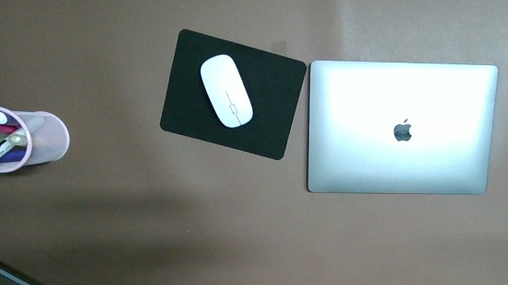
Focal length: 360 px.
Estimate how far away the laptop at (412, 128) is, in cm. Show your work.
Physical span ≈ 30.2 cm
Edges: (309, 126), (491, 130)
Span in pixels = √((491 − 309)² + (130 − 126)²) = 182 px
Depth = focal length × physical span ÷ span in pixels = 360 × 30.2 ÷ 182 = 59.7 cm
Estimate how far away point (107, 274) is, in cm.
62.5
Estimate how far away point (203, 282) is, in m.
0.631
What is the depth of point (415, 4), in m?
0.557
